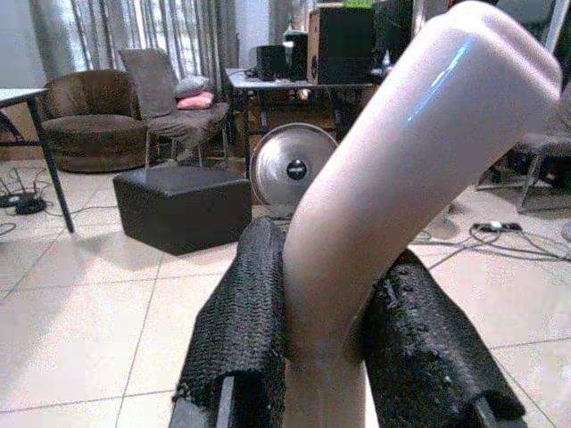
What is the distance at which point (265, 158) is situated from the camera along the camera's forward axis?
1.536 metres

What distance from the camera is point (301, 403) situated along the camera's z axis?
8.4 centimetres

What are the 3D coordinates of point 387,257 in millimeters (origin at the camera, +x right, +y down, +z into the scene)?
(18, 9, 66)

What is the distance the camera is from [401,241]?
0.065 meters

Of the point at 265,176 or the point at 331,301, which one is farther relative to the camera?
the point at 265,176

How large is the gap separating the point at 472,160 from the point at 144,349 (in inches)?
44.99

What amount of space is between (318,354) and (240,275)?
0.082 feet

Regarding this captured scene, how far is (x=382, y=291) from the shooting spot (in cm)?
6.8

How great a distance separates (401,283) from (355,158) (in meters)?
0.025

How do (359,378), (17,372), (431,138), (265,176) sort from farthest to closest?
(265,176)
(17,372)
(359,378)
(431,138)

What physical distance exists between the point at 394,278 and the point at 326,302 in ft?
0.045

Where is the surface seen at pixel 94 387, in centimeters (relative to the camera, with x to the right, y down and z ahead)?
(-50.4, 46.2, 92.9)

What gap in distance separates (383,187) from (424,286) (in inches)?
0.81

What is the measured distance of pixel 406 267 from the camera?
0.232 ft

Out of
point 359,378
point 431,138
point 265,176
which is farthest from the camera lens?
point 265,176

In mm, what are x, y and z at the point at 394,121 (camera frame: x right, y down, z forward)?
(18, -15, 61)

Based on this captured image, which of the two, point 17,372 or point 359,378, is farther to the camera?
point 17,372

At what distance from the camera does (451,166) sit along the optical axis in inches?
2.38

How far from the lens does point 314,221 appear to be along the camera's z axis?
0.067 metres

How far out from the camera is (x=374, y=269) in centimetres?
6.6

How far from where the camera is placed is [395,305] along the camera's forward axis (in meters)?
0.064
